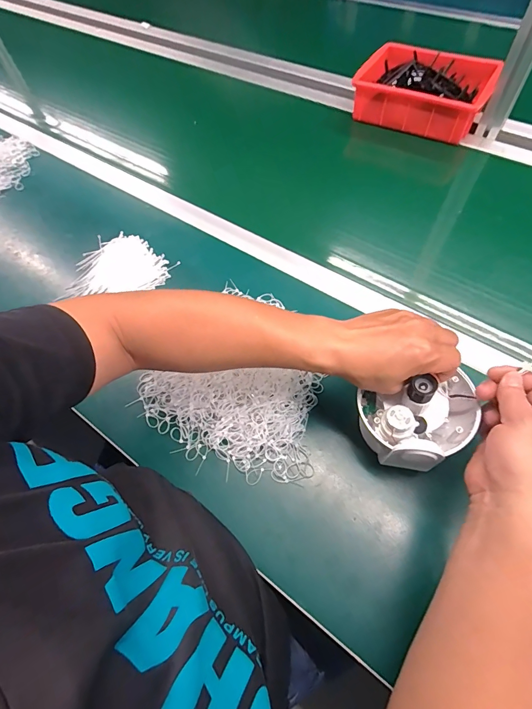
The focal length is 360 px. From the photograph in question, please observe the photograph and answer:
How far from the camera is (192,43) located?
38.83 inches

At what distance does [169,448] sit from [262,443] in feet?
0.38

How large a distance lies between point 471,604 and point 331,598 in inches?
5.55

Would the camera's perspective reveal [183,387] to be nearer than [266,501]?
No

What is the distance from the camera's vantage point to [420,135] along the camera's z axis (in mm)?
711

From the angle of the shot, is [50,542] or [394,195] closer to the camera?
[50,542]

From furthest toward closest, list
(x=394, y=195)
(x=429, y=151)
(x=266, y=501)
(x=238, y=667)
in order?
(x=394, y=195), (x=429, y=151), (x=266, y=501), (x=238, y=667)

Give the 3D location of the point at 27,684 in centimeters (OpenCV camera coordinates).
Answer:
(-9.9, 13.7, 14.9)

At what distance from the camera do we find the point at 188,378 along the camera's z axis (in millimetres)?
459

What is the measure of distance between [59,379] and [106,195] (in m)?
0.53

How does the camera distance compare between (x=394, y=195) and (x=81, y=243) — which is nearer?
(x=81, y=243)

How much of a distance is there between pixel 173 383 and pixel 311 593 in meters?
0.28

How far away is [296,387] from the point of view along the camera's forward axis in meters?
0.45

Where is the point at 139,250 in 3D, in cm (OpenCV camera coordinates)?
(-20.8, -17.1, 58.7)

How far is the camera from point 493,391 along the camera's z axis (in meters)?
0.34

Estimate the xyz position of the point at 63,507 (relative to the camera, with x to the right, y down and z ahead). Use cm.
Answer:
(-13.3, 10.0, 23.5)

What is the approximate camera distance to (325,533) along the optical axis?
388 mm

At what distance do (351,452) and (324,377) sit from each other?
9.9 cm

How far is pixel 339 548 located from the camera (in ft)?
1.25

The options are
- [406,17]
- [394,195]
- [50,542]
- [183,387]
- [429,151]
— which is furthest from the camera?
[406,17]

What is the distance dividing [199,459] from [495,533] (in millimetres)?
301

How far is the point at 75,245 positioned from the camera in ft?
2.07

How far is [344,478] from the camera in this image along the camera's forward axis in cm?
41.3
